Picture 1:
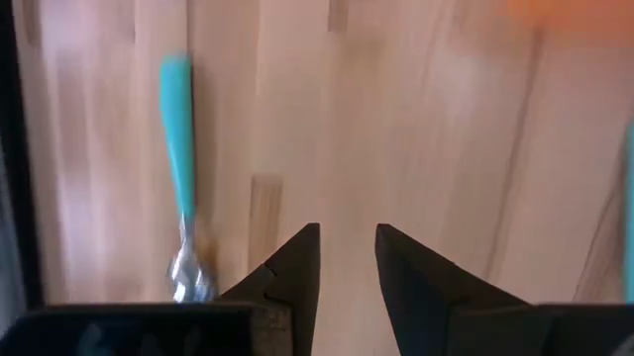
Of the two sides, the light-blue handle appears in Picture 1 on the left.
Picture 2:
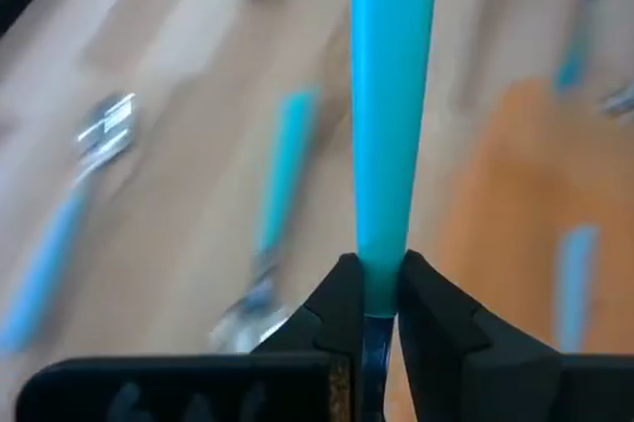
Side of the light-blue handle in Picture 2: left.
